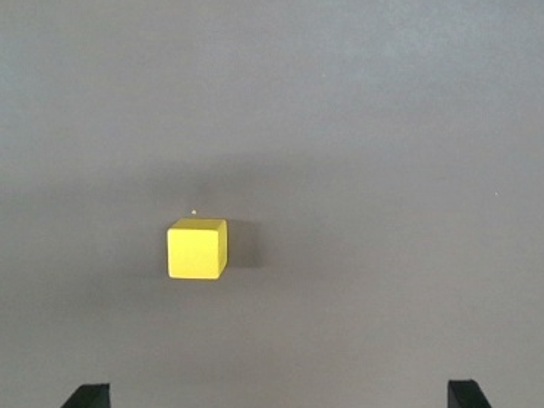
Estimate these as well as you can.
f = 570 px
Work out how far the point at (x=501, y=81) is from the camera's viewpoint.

The camera is 54.0 cm from the point at (x=501, y=81).

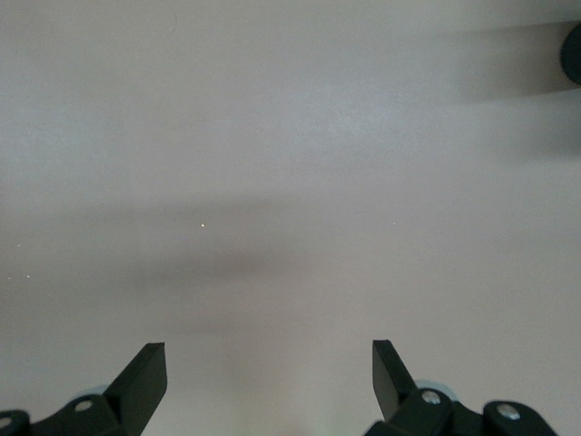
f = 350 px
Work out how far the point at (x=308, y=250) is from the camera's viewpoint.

The camera is 57.7 cm from the point at (x=308, y=250).

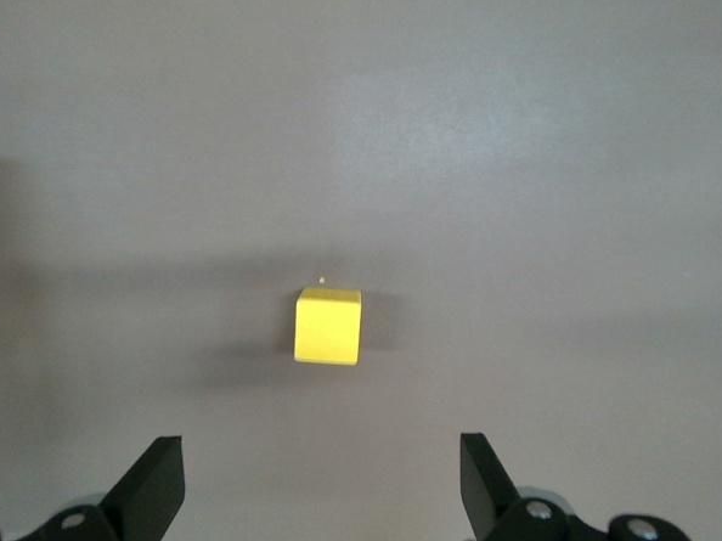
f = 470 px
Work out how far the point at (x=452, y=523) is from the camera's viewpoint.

The camera is 43.5 cm from the point at (x=452, y=523).

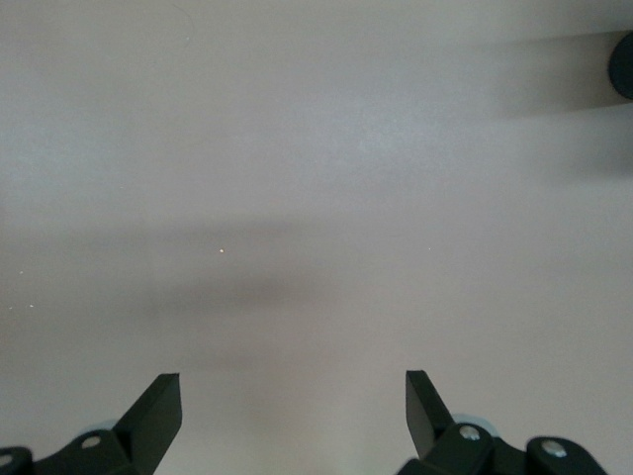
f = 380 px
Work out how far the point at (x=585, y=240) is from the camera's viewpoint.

The camera is 56.4 cm from the point at (x=585, y=240).

